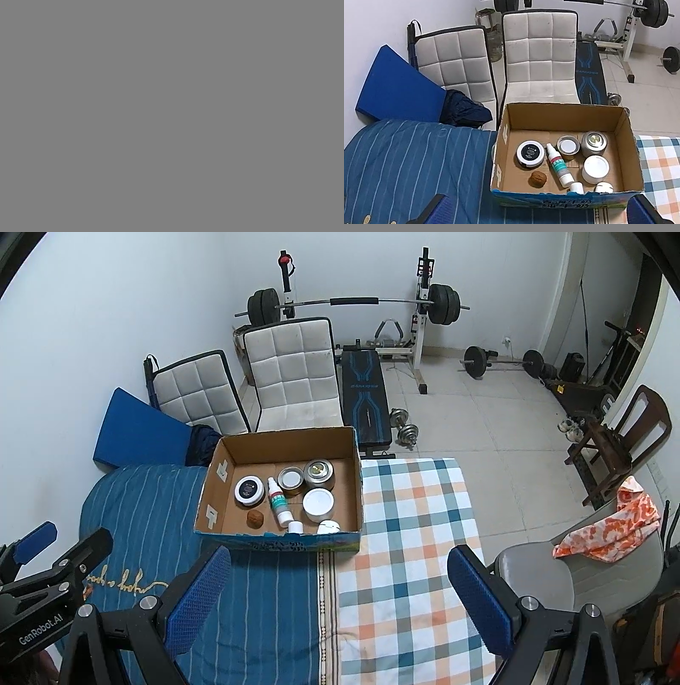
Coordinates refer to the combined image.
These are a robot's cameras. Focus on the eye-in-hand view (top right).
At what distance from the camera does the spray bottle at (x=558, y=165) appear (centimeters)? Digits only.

55

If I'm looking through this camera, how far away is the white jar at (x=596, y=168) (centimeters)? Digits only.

53

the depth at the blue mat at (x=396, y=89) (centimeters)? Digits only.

73

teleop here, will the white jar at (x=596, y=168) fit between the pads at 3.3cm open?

Nope

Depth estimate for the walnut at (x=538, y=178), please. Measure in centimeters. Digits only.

53

